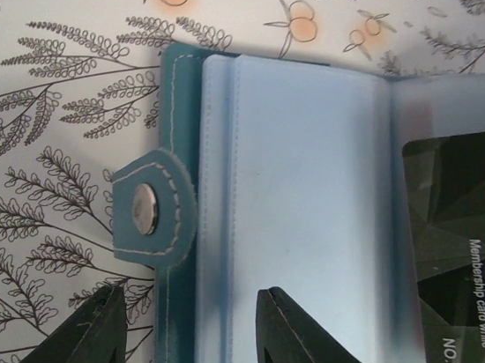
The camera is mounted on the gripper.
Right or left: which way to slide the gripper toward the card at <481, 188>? right
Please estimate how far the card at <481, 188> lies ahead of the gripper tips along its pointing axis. ~20 mm
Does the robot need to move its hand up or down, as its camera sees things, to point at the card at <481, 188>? up
